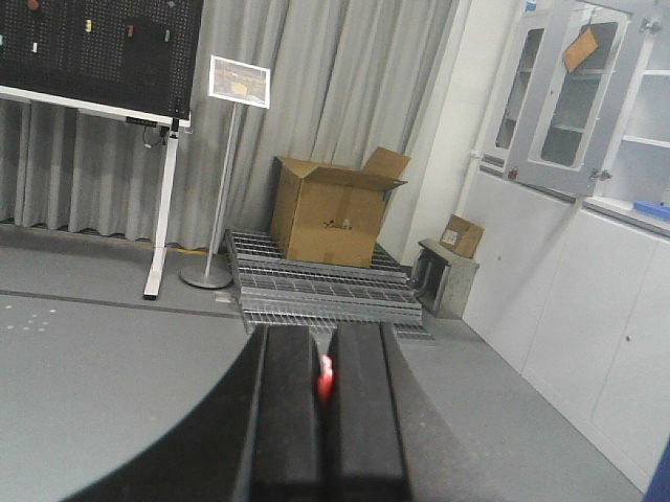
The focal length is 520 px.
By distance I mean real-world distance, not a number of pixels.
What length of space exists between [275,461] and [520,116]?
2.27m

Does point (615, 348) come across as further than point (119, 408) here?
Yes

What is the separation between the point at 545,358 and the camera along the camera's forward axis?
7.756 ft

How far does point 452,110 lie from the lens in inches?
125.63

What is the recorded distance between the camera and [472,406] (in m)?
2.13

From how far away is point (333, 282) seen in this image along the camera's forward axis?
2.69 metres

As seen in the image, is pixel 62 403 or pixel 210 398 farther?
pixel 62 403

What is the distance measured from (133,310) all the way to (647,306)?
204.9 cm

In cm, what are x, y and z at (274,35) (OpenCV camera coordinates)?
(-27.8, -109.3, 292.1)

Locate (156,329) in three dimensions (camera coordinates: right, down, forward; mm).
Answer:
(-693, 420, 2144)

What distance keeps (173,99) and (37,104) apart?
3.064 feet

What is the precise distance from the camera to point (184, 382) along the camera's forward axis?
184.5 cm

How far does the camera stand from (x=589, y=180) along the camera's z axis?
2.27 m

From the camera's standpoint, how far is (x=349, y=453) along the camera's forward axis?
0.264 ft

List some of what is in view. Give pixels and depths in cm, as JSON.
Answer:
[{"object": "red spoon", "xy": [326, 378], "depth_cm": 10.5}]

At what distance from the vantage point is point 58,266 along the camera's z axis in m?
2.51

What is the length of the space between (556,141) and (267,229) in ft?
5.78
